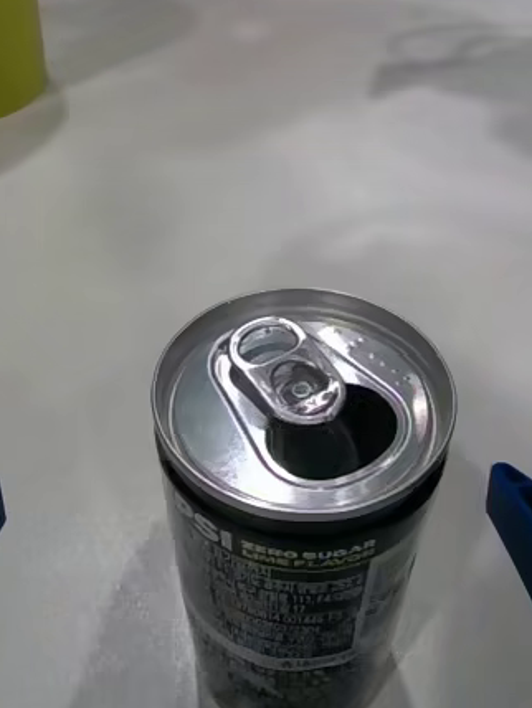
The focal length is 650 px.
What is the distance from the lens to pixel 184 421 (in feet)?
0.359

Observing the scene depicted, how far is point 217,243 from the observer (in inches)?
12.75

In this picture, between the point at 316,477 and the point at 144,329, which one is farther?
the point at 144,329

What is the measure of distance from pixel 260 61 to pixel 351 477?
1.555ft

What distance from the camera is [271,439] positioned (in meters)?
0.107

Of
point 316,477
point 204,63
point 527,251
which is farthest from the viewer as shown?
point 204,63

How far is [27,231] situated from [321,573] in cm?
28.0

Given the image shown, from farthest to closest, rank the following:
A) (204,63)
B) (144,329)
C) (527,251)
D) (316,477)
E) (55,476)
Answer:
(204,63), (527,251), (144,329), (55,476), (316,477)

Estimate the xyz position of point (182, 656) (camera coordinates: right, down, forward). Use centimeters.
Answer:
(-2.3, 8.2, 18.3)

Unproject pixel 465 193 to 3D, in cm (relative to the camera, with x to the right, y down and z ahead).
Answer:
(11.1, -8.9, 35.7)

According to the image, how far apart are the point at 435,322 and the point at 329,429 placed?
0.604 ft

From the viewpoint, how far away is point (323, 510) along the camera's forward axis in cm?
9.8

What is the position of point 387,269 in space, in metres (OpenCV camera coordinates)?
(0.058, -0.040, 0.307)

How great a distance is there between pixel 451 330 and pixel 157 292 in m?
0.131

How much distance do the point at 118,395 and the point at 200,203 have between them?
14.0 centimetres

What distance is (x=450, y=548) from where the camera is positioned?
0.206 meters

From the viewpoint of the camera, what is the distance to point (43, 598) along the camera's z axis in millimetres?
195

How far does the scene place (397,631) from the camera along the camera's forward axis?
0.188m

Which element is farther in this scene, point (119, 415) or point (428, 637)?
point (119, 415)

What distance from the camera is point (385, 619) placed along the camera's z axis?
0.133m

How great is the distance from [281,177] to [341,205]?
0.044 metres

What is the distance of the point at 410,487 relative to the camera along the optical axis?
10.2 centimetres

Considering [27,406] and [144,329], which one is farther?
[144,329]
